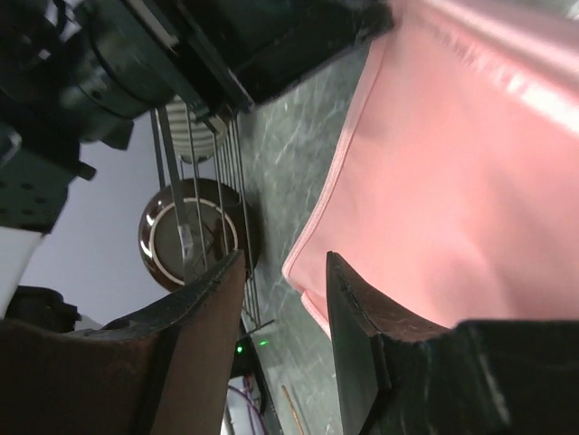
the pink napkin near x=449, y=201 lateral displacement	Right: 2.9 inches
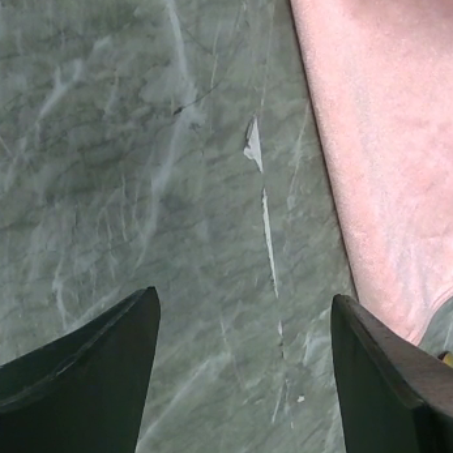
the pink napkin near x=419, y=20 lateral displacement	Right: 3.6 inches
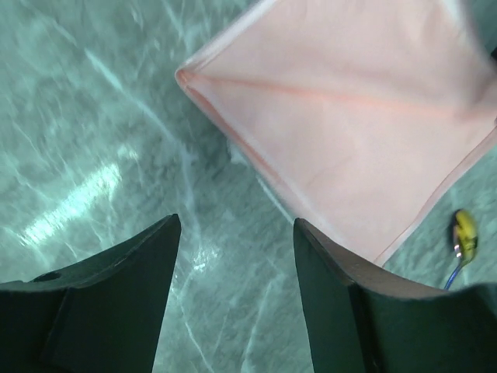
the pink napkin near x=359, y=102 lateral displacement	Right: 4.0 inches
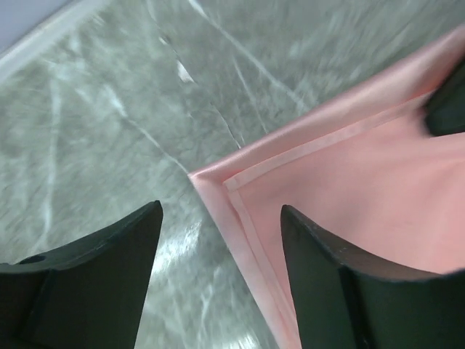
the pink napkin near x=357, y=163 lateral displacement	Right: 3.8 inches
